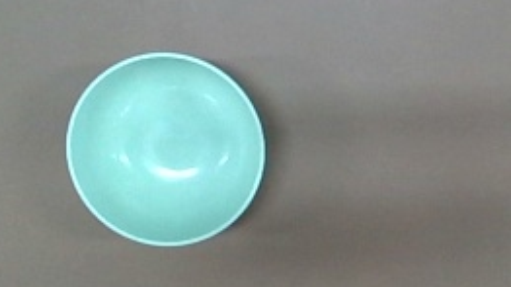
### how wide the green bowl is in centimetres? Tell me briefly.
Measured across, the green bowl comes to 13.6 cm.

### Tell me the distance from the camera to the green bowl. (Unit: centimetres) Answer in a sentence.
The camera's distance to the green bowl comes out to 56.0 cm.

